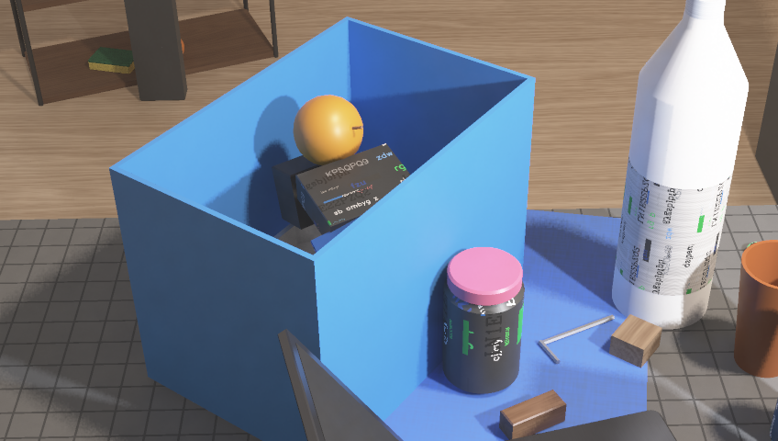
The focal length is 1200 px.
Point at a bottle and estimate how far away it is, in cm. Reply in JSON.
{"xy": [680, 171], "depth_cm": 98.6}
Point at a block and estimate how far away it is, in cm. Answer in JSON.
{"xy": [635, 341], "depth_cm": 104.4}
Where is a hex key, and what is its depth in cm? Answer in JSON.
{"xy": [569, 333], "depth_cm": 108.0}
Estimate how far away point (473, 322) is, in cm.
97.1
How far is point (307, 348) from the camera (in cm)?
88.0
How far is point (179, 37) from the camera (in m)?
2.745
